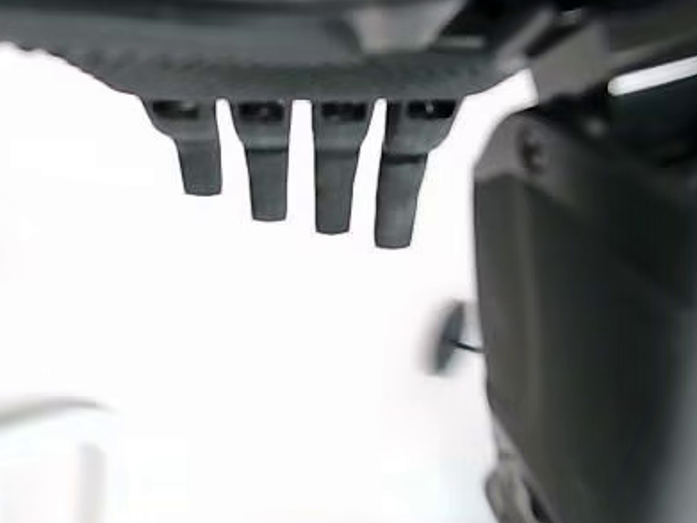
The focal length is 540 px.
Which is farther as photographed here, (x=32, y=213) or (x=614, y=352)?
(x=32, y=213)

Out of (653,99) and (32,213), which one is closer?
(653,99)

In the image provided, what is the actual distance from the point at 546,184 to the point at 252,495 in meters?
1.222

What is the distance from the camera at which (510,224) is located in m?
0.111

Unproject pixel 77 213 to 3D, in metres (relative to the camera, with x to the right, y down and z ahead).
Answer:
(-0.349, -0.063, 0.674)

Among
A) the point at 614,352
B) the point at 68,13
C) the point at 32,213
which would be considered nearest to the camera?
the point at 68,13

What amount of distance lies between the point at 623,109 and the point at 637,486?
82mm

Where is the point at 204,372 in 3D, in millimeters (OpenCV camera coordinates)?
(-254, 194, 938)

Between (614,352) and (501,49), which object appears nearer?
(501,49)

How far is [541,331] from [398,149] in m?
0.055

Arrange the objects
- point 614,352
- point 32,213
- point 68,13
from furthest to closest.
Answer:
point 32,213
point 614,352
point 68,13

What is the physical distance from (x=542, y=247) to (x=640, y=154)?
1.72 inches

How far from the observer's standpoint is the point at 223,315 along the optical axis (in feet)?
3.038

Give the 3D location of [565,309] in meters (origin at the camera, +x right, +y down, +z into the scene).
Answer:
(0.041, 0.009, 0.108)

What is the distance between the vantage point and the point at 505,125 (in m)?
0.101

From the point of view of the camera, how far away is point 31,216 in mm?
631

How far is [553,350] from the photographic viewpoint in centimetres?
11.8

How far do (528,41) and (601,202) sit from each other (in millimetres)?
20

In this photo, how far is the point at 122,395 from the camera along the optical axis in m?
0.824

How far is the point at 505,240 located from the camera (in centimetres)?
11.5

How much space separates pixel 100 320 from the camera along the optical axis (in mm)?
751

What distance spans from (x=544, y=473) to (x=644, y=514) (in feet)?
0.084

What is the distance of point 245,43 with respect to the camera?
0.062 metres
